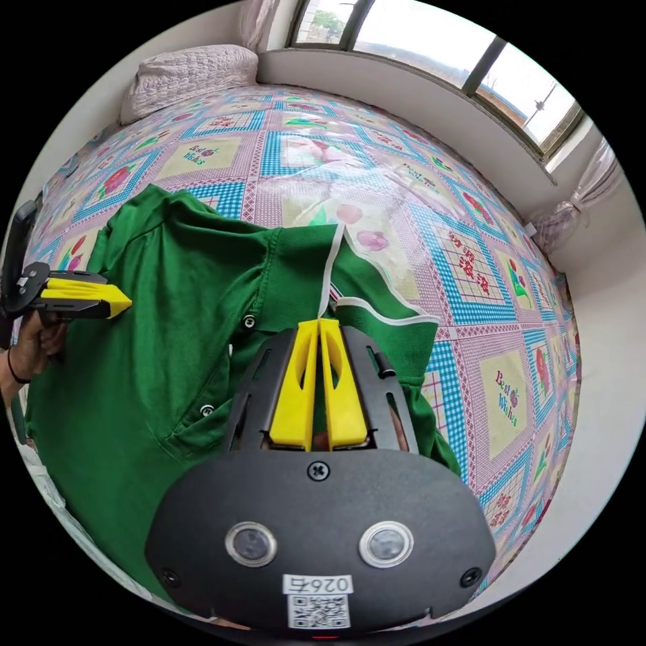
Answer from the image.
Is the distance from the camera to the point at (184, 420) greater than the distance to the point at (214, 178)? -> No
Out of the point at (466, 256) and the point at (286, 284), which is closer in? -> The point at (286, 284)
Is the point at (254, 255) in excess of 400 mm from the lens? -> No
Please report the distance between the lens and the point at (430, 268). -> 276 mm
Estimate the distance between the camera and the point at (474, 204). -> 450 mm
I'm wondering how far the point at (466, 256) is from the point at (254, 255). -> 410 mm
Next, the distance between the point at (286, 284) and the point at (184, 420). -> 161 mm
